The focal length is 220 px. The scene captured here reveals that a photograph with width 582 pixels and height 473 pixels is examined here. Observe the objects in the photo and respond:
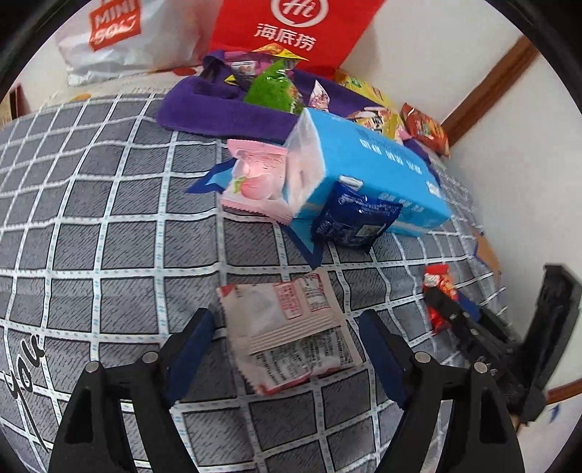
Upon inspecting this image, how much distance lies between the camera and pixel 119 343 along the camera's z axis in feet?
0.282

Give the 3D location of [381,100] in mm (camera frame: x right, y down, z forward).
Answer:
(202, -325, 367)

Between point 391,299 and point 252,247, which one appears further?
point 391,299

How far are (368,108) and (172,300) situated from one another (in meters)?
0.332

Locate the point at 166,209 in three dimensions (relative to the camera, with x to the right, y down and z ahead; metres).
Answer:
(-0.081, -0.030, 0.134)

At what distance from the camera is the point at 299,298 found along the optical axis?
119mm

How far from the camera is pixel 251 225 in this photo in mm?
154

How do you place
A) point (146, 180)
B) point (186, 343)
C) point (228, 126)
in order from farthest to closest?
point (228, 126), point (146, 180), point (186, 343)

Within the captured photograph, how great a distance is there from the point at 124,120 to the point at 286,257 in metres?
0.207

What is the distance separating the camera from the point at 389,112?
0.245 m

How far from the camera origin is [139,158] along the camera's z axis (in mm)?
142

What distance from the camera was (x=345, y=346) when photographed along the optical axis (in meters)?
0.122

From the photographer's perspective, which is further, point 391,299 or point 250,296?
point 391,299

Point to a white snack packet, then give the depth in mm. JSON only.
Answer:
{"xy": [291, 334], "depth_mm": 114}

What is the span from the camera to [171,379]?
0.199 ft

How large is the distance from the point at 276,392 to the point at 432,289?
0.168m

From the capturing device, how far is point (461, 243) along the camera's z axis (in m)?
0.274

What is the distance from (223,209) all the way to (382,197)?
0.113 m

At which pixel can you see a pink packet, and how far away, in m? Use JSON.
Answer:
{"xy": [254, 174], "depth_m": 0.156}
